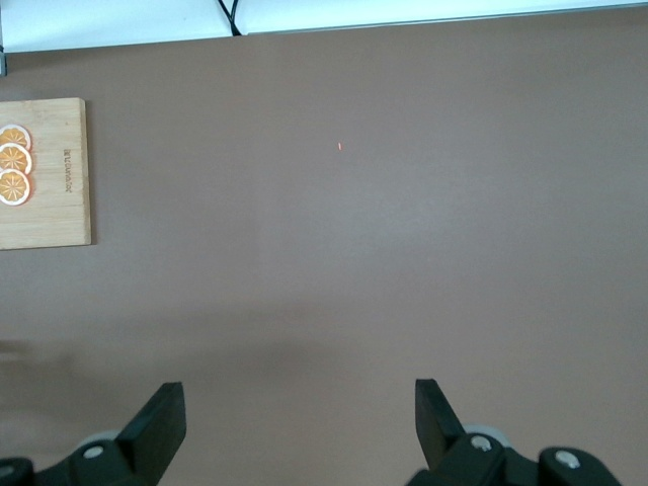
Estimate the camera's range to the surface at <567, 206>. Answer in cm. Approximately 62.2 centimetres.
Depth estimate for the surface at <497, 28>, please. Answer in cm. Looks like 62.9 centimetres.
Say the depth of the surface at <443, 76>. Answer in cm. The camera is 63.0 centimetres from the surface at <443, 76>.
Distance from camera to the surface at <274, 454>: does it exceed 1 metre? no
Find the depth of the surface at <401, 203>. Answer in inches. Maybe 24.8 inches.
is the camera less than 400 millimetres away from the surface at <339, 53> no
